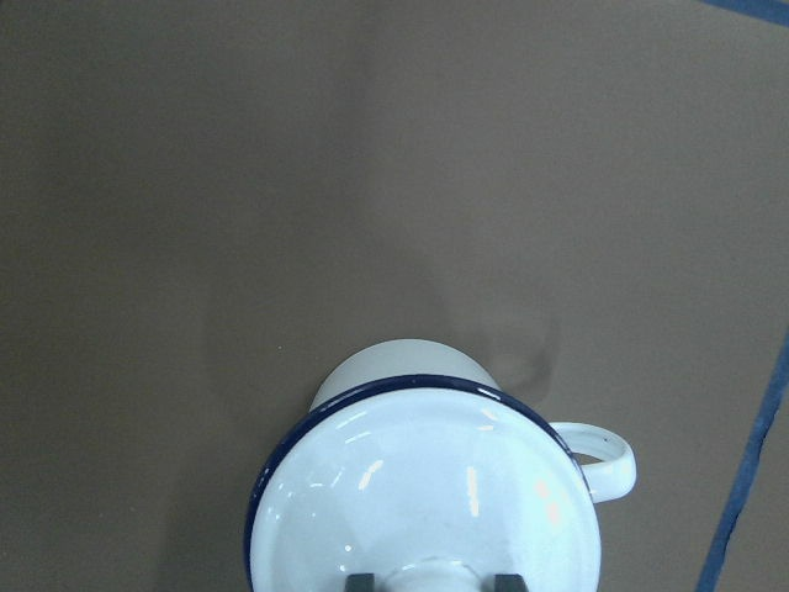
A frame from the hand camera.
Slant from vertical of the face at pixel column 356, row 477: 66°
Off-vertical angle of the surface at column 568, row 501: 56°
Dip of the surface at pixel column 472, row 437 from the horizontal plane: 27°
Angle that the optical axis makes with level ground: 84°
